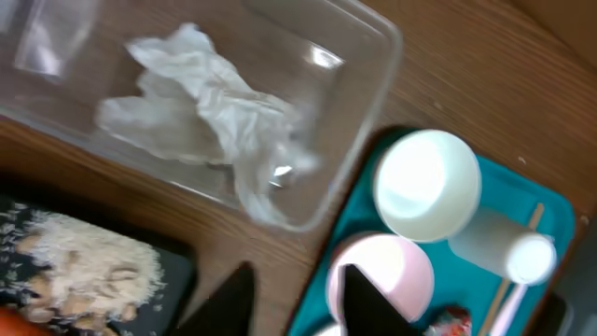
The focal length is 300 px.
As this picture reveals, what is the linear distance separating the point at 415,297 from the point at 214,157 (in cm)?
27.7

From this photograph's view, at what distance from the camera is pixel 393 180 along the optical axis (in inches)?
13.85

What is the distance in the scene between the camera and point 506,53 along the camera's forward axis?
1.195ft

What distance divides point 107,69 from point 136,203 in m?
0.14

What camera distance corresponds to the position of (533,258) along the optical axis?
0.31 m

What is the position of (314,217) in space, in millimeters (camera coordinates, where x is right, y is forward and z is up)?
(13, 250, -40)

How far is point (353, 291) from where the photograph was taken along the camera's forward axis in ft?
0.25

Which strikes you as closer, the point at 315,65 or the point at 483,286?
the point at 315,65

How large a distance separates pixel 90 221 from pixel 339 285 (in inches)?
10.76

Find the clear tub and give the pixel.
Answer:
[381, 45]

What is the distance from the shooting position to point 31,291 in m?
0.31

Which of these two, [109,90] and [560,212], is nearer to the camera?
[109,90]

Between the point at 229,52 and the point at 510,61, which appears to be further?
the point at 510,61

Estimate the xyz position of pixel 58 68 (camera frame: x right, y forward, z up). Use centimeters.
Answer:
(-23.4, 29.1, 9.7)

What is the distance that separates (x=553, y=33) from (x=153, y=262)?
543 mm

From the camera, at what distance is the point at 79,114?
299 millimetres

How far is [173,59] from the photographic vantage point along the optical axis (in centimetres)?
27.4

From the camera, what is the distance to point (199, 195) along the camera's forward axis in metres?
0.33
